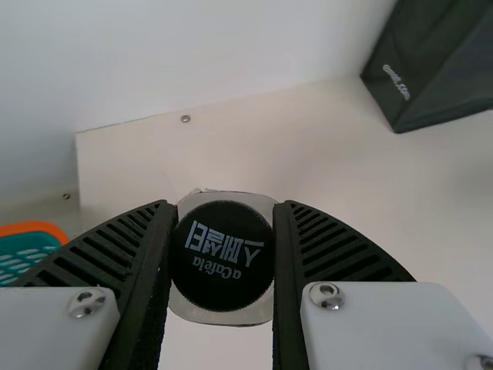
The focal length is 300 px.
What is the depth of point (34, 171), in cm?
50.4
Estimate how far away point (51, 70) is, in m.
0.356
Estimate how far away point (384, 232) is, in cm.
40.8
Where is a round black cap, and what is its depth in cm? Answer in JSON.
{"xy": [221, 253], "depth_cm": 10.4}
